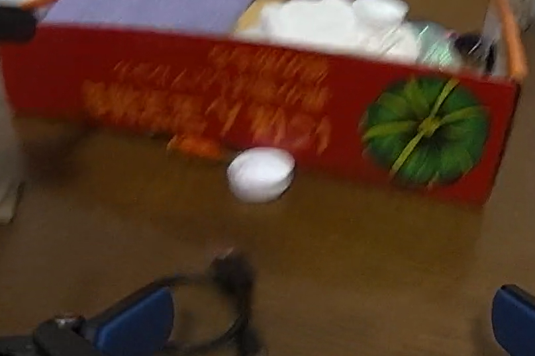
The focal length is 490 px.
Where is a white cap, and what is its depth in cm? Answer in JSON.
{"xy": [261, 175], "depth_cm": 23.6}
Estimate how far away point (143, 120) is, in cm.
26.6
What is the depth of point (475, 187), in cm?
23.4
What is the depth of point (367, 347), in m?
0.17
